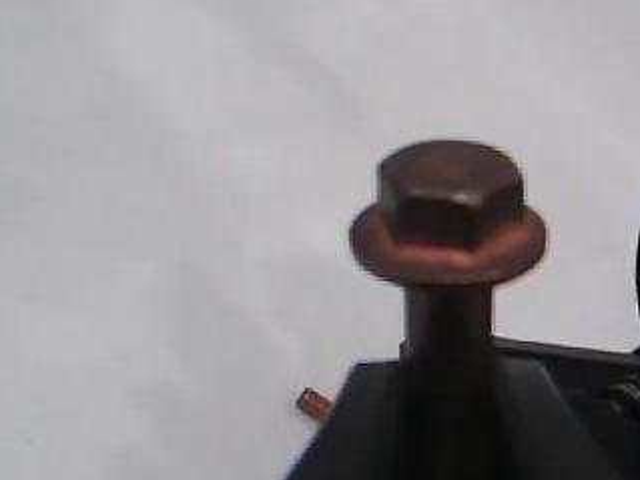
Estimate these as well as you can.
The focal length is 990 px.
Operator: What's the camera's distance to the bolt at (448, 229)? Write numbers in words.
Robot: Ten centimetres.
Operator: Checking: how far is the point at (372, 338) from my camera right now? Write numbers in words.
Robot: Forty-six centimetres.
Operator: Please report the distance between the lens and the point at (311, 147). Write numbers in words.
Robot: Fifty-three centimetres.
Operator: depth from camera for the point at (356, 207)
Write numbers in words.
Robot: Fifty-two centimetres.
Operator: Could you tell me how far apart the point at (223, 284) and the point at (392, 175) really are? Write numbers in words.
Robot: Thirty-four centimetres.
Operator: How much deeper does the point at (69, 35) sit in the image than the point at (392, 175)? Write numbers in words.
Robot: Forty centimetres.
